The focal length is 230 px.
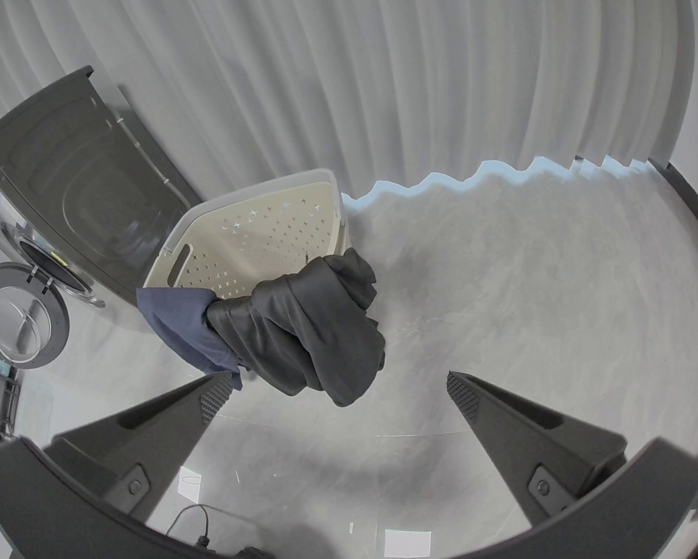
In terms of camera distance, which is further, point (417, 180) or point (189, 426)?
point (417, 180)

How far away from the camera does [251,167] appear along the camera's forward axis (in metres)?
0.764

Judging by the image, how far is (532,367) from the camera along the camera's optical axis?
43.5 cm

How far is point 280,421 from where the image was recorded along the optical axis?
1.662 ft

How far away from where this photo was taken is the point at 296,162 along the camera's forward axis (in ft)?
2.348

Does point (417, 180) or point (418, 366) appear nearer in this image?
point (418, 366)

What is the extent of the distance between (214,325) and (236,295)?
0.305 metres

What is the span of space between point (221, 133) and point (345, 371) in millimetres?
807

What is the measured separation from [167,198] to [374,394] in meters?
0.856

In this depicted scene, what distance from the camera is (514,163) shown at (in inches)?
27.60

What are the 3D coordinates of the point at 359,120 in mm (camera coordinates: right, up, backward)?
(39, 484, -612)

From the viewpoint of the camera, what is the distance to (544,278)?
530 millimetres

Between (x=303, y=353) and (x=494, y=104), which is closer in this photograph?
(x=303, y=353)

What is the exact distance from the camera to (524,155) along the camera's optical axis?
0.653 metres

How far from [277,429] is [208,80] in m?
1.012

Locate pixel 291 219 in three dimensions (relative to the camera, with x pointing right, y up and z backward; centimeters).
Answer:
(-12.4, 13.1, -48.4)

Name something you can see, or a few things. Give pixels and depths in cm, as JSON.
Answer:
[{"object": "black garment", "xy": [302, 330], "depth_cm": 26.7}]

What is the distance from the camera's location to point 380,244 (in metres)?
0.734
